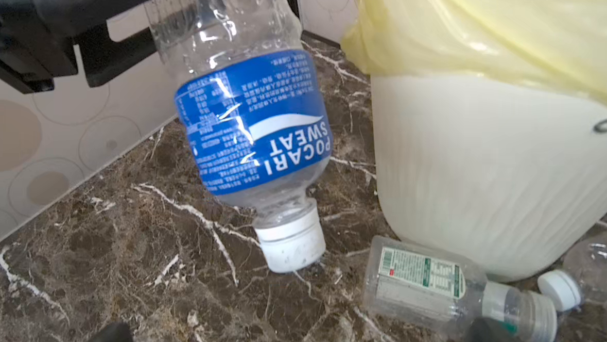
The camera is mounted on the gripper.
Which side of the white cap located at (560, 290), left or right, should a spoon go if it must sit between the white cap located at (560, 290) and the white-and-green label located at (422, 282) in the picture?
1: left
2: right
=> 1
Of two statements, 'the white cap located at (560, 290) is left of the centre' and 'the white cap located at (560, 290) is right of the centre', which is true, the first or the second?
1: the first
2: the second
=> 2
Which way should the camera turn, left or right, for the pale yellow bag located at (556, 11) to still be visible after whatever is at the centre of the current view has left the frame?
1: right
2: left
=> 1
